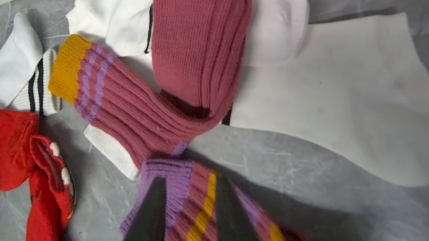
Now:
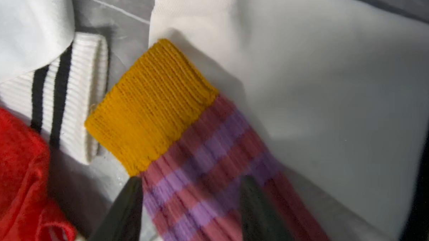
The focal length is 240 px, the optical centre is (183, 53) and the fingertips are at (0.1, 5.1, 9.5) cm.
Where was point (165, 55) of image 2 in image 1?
[73, 39]
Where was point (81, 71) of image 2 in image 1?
[47, 70]
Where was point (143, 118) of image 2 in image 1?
[67, 68]
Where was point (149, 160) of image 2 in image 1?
[77, 90]
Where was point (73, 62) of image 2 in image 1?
[44, 69]
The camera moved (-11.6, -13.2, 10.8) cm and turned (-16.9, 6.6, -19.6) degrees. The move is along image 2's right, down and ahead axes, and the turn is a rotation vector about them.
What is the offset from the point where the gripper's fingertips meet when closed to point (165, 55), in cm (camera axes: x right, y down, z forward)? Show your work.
Same point in image 1: (73, 39)
Lens distortion: small
With the camera's turn undone = (73, 39) rotated by (16.9, -6.6, 19.6) degrees = (52, -86)
Parallax in y = -86 - 55 = -141 px
Pixels from centre = -86 - 53 = -139 px
Depth = (focal length * move down - pixels from centre * move ahead) / parallax = (240 * (-13.2) - (-139) * 10.8) / (-141) = (-3168 - (-1501.2)) / (-141) = -1666.8 / (-141) = 11.8 cm
Right of the camera = (x - centre x) * depth / focal length = (165 - 183) * 11.8 / 240 = -0.9 cm
Down from the camera = (y - centre y) * depth / focal length = (55 - 53) * 11.8 / 240 = 0.1 cm
From the fingertips = (right, down, depth) - fingertips = (-0.9, 0.1, 11.8) - (0.1, 5.1, 9.5) = (-1.0, -5.0, 2.3) cm
Between the fingers? no
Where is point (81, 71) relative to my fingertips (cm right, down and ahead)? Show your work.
Same point in image 1: (47, 70)
Lens distortion: small
With the camera's turn undone = (47, 70) rotated by (16.9, -6.6, 19.6) degrees = (15, -61)
Parallax in y = -61 - 71 = -132 px
Pixels from centre = -61 - 53 = -114 px
Depth = (focal length * move down - pixels from centre * move ahead) / parallax = (240 * (-13.2) - (-114) * 10.8) / (-132) = (-3168 - (-1231.2)) / (-132) = -1936.8 / (-132) = 14.7 cm
Right of the camera = (x - centre x) * depth / focal length = (81 - 183) * 14.7 / 240 = -6.2 cm
Down from the camera = (y - centre y) * depth / focal length = (71 - 53) * 14.7 / 240 = 1.1 cm
From the fingertips = (right, down, depth) - fingertips = (-6.2, 1.1, 14.7) - (0.1, 5.1, 9.5) = (-6.3, -4.0, 5.2) cm
Between the fingers? no
